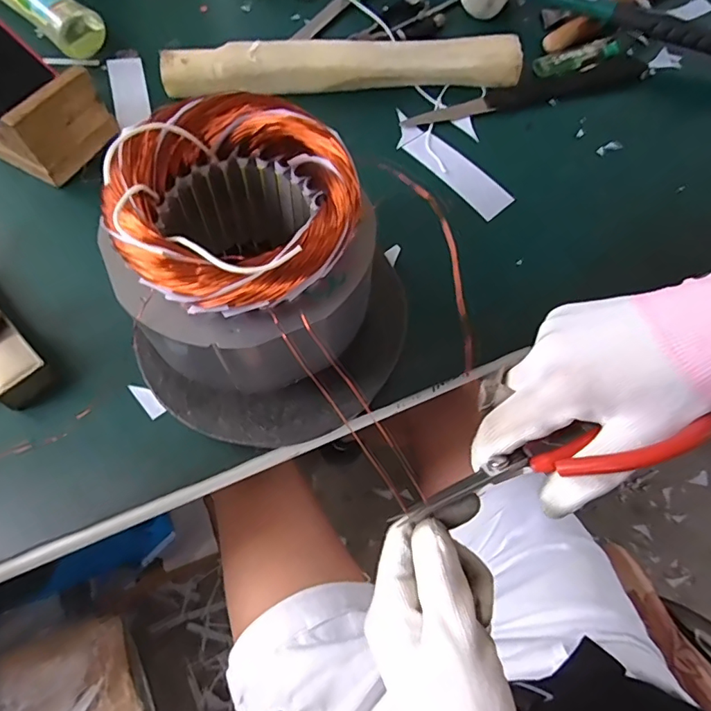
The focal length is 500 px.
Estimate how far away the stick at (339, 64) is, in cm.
48.0
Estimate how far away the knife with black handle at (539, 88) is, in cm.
48.5
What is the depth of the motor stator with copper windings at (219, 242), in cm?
29.7
